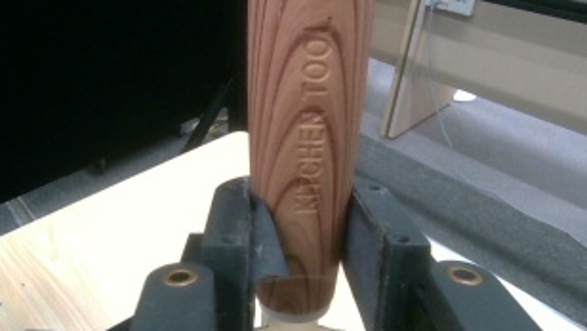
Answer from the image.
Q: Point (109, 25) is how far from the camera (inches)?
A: 42.7
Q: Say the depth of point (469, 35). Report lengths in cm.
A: 161.9
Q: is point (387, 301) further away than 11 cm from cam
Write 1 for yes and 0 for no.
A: 0
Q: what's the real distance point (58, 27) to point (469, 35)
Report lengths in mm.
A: 1394
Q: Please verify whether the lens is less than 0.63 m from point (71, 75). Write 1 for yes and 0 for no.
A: 0
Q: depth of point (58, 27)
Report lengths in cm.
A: 97.7
